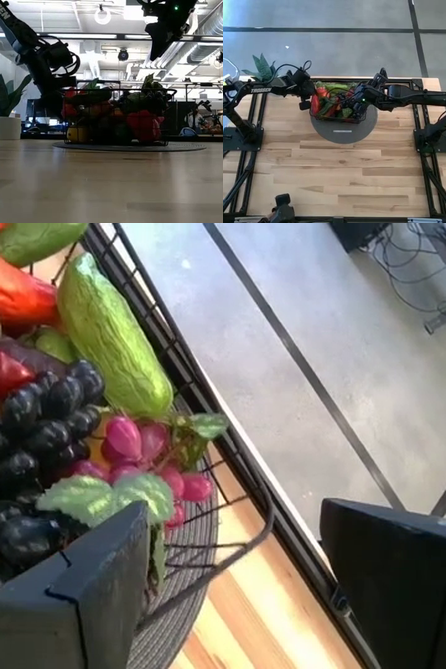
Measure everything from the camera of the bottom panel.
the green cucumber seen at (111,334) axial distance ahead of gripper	16.6 centimeters
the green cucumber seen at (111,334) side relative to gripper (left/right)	Left
